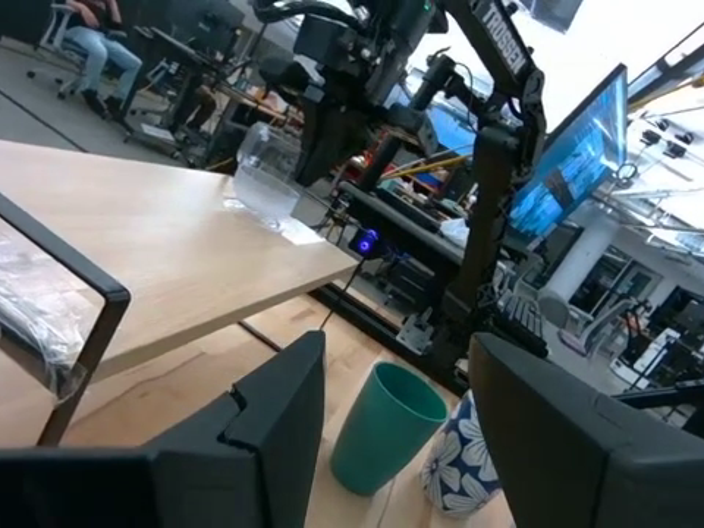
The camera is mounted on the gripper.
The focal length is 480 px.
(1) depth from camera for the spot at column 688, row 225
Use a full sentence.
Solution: In this image, the depth of the spot at column 688, row 225 is roughly 411.6 centimeters.
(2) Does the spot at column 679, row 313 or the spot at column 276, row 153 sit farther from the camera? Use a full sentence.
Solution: Between the spot at column 276, row 153 and the spot at column 679, row 313, the one that lies farther from the camera is the spot at column 679, row 313.
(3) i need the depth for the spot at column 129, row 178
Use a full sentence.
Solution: Along the camera's viewing axis, the spot at column 129, row 178 is 40.5 centimeters out.
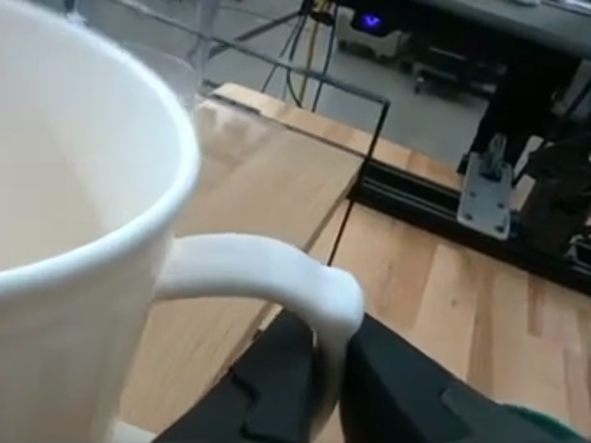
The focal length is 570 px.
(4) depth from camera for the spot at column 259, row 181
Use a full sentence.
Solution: In this image, the depth of the spot at column 259, row 181 is roughly 28.0 centimeters.
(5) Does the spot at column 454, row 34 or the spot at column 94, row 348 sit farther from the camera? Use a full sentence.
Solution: Between the spot at column 94, row 348 and the spot at column 454, row 34, the one that lies farther from the camera is the spot at column 454, row 34.
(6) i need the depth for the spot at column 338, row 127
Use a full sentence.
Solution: Along the camera's viewing axis, the spot at column 338, row 127 is 74.9 centimeters out.
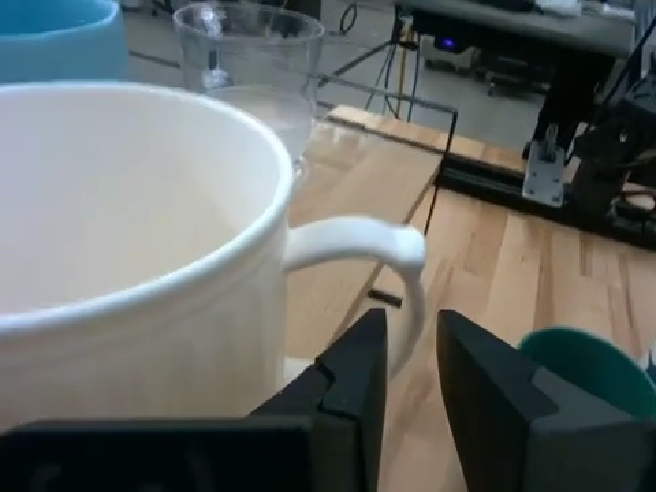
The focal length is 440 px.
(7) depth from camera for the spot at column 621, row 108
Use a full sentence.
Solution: In this image, the depth of the spot at column 621, row 108 is roughly 44.7 centimeters.
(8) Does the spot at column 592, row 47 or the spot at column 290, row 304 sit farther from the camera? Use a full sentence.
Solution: Between the spot at column 290, row 304 and the spot at column 592, row 47, the one that lies farther from the camera is the spot at column 592, row 47.
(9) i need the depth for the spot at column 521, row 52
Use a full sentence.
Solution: Along the camera's viewing axis, the spot at column 521, row 52 is 83.3 centimeters out.
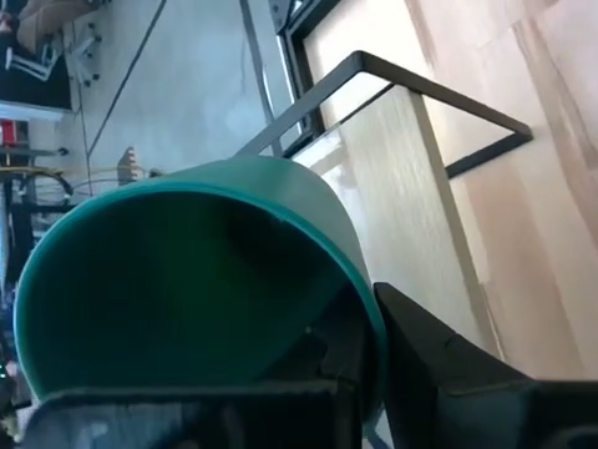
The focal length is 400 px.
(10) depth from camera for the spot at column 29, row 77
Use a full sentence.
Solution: In this image, the depth of the spot at column 29, row 77 is roughly 381.1 centimeters.
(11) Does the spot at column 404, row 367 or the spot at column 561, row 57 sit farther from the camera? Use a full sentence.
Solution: Between the spot at column 561, row 57 and the spot at column 404, row 367, the one that lies farther from the camera is the spot at column 561, row 57.
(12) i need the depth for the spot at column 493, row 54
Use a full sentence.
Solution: Along the camera's viewing axis, the spot at column 493, row 54 is 31.0 centimeters out.
